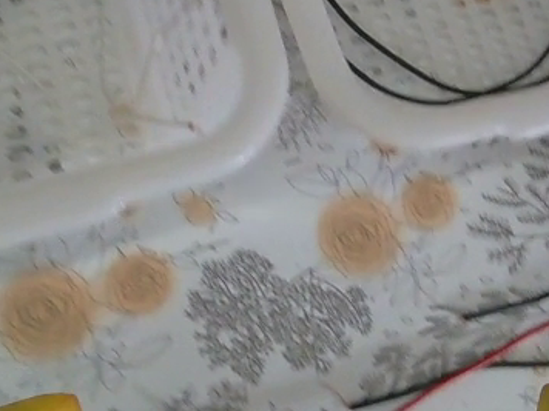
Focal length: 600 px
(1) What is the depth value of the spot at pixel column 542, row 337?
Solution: It's 29.5 cm away.
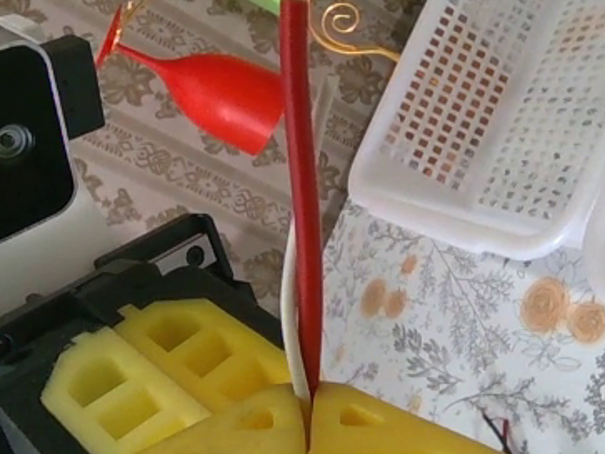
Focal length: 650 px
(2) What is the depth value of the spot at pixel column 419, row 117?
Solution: It's 56.0 cm away.
